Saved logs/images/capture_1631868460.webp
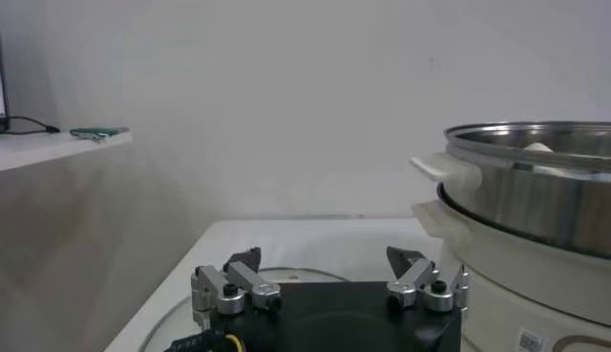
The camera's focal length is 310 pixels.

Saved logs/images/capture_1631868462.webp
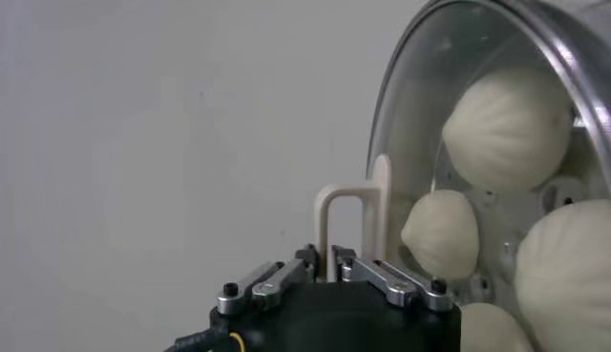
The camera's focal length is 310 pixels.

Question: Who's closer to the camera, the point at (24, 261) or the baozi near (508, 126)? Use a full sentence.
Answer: Looking at the point at (24, 261) and the baozi near (508, 126), what sits nearer the lens is the baozi near (508, 126).

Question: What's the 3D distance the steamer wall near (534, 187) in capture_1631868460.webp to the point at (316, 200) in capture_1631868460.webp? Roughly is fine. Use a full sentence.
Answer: The segment joining the steamer wall near (534, 187) in capture_1631868460.webp and the point at (316, 200) in capture_1631868460.webp has a length of 49cm.

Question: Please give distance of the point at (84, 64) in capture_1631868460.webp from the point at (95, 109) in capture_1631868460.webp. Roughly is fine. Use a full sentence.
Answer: distance from the point at (84, 64) in capture_1631868460.webp to the point at (95, 109) in capture_1631868460.webp is roughly 9cm

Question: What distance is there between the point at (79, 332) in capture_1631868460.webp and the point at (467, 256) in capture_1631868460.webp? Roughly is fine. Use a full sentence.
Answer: As the crow flies, the point at (79, 332) in capture_1631868460.webp to the point at (467, 256) in capture_1631868460.webp is 98cm.

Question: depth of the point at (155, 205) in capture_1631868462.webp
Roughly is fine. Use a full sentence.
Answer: Measured from the camera, the point at (155, 205) in capture_1631868462.webp is 53cm away.

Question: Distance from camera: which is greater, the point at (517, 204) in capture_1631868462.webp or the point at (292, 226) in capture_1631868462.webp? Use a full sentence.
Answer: As for the point at (517, 204) in capture_1631868462.webp and the point at (292, 226) in capture_1631868462.webp, the farther away is the point at (292, 226) in capture_1631868462.webp.

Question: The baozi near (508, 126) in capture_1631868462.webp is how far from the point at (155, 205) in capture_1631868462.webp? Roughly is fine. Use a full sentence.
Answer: The actual distance between the point at (155, 205) in capture_1631868462.webp and the baozi near (508, 126) in capture_1631868462.webp is close to 52cm.

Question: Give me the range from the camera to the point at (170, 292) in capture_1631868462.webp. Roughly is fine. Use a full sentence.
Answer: The camera is separated from the point at (170, 292) in capture_1631868462.webp by 54cm.

